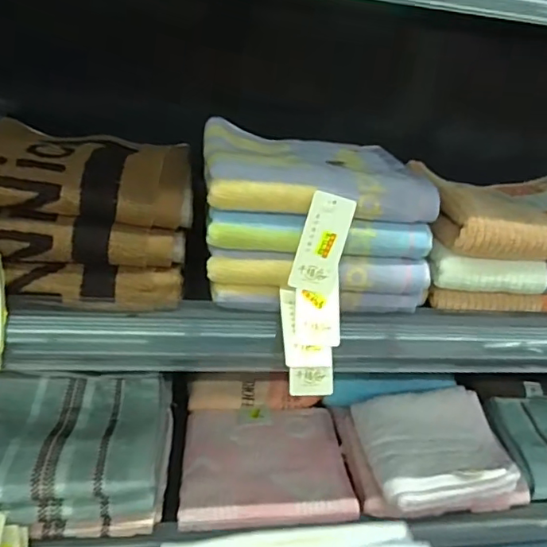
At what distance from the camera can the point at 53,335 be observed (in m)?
0.436

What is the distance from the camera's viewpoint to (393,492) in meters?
0.544

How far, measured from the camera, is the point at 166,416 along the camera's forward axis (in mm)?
671

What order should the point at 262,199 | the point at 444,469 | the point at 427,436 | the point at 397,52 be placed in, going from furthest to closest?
the point at 397,52, the point at 427,436, the point at 444,469, the point at 262,199

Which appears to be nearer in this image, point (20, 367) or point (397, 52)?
point (20, 367)

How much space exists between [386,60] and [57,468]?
83.4 centimetres

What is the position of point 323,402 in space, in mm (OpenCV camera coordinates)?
(72, 177, 728)

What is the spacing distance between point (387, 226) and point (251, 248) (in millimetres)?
119

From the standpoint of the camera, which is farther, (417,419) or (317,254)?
(417,419)

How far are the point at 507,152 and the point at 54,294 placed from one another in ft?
2.770

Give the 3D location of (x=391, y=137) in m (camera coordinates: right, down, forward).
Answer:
(0.234, -0.266, 1.018)

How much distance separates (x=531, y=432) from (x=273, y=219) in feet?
1.569

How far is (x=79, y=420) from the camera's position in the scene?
1.927 feet

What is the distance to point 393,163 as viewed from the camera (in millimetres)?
519

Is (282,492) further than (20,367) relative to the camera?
Yes

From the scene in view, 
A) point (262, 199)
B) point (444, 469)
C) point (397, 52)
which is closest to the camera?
point (262, 199)

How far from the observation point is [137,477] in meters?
0.522

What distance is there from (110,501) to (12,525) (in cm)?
8.2

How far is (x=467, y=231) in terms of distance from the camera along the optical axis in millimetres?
442

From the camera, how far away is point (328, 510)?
0.552 metres

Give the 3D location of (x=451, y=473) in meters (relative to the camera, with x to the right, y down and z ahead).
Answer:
(0.192, 0.213, 0.556)

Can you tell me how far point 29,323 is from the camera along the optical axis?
431 mm

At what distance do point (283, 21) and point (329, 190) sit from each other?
68.9cm
